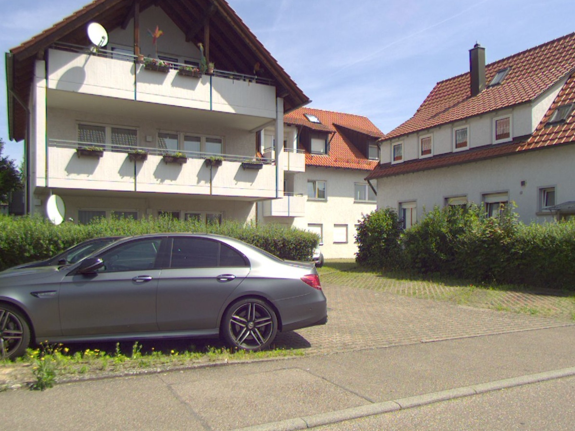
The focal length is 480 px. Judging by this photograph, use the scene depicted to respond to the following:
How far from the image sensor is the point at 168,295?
5.59 metres

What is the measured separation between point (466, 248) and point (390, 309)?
22.3 ft

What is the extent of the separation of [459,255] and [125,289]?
1280 centimetres

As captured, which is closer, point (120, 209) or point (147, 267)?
point (147, 267)

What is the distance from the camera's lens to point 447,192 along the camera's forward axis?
19.8 meters

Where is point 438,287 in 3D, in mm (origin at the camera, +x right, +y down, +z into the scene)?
(4135, 1903, 13330)

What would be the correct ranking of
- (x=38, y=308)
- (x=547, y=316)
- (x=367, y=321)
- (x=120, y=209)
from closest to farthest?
(x=38, y=308) < (x=367, y=321) < (x=547, y=316) < (x=120, y=209)

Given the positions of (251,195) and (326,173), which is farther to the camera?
(326,173)

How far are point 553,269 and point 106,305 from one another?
12.4m

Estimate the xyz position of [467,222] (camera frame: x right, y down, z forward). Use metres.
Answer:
(5.80, 0.23, 15.83)

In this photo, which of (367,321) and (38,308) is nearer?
(38,308)

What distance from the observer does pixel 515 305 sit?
1006 centimetres

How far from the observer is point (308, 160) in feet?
103

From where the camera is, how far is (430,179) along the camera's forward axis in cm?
2053

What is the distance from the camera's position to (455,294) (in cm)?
1197

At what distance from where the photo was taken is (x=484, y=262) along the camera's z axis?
15.0 m

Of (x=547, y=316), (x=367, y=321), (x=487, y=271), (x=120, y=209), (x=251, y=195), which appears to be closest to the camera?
(x=367, y=321)

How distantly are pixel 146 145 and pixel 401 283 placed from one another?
876 cm

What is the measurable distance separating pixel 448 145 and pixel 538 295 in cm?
935

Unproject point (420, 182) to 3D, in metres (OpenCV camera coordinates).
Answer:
(5.70, -1.34, 20.96)

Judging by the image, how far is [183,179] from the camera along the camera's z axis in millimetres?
15215

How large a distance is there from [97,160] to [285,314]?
10068 mm

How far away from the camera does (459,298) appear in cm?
1121
